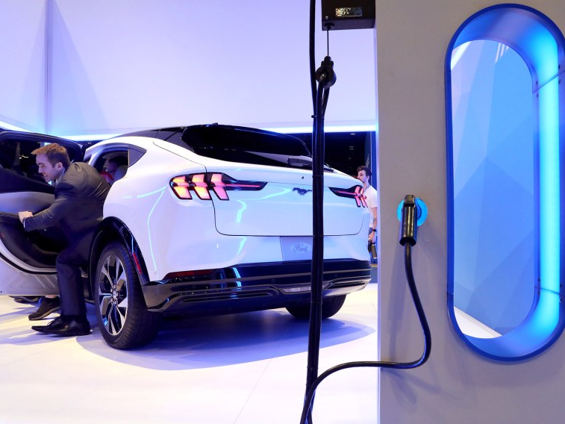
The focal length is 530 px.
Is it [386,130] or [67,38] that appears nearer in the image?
[386,130]

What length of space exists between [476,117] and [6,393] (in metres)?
3.66

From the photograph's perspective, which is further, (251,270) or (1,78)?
(1,78)

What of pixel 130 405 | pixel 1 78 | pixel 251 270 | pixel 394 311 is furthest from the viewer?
pixel 1 78

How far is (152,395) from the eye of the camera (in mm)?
2365

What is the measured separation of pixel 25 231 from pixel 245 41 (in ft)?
17.2

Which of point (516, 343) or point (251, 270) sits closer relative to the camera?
point (516, 343)

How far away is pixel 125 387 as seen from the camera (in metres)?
2.50

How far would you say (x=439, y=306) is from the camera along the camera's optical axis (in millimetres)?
1530

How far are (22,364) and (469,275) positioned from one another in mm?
3315

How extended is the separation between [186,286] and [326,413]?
1.11m

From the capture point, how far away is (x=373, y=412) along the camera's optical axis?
6.87 feet

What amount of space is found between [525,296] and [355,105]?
18.4ft

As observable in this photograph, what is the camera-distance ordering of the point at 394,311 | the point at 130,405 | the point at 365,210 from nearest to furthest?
1. the point at 394,311
2. the point at 130,405
3. the point at 365,210

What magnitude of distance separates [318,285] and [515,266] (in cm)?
224

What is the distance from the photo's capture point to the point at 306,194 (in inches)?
130

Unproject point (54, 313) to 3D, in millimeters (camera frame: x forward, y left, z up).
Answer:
(4971, 2174, -970)

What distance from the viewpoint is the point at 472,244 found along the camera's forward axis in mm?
4220

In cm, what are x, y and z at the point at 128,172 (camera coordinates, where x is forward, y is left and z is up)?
(339, 99, 26)

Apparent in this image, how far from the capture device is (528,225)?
3.11 metres

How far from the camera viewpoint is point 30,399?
230cm

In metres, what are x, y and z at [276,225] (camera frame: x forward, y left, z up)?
(3.14, 0.04, -0.08)

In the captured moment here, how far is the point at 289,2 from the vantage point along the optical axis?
829 centimetres
